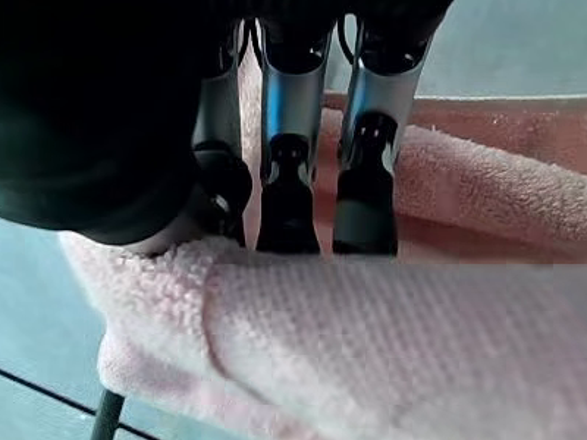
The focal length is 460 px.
Please tell me the depth of the surface at (401,71) as seen from the camera. Give it in centimeters. No need to be exact. Number only.
Answer: 13
Estimate the distance between the camera and the surface at (492,327). Give it in centimeters. No need to be exact. Number only.
Answer: 9
The surface at (314,424) is how far from the camera, in centimeters? No need to be exact. Number only.
Answer: 10
Is the camera closer to the surface at (347,275) than to the surface at (370,131)? Answer yes or no.
Answer: yes
Tell me by how much the surface at (216,141) is farther from the camera than the surface at (424,371). Give it in centimeters. No need to be exact. Number only.
Answer: 4
